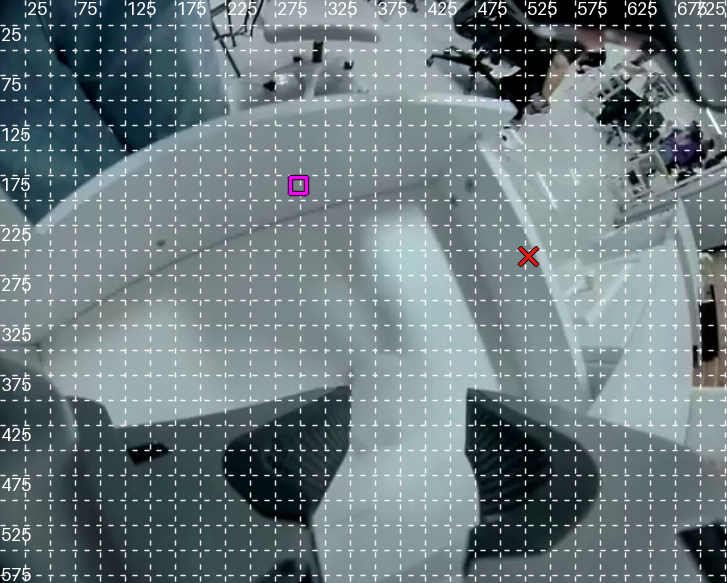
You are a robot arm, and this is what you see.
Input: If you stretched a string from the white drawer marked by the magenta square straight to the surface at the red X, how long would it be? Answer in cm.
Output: 19.6
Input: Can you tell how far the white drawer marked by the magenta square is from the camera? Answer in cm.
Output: 16.3
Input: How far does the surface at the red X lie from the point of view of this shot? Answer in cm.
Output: 15.2
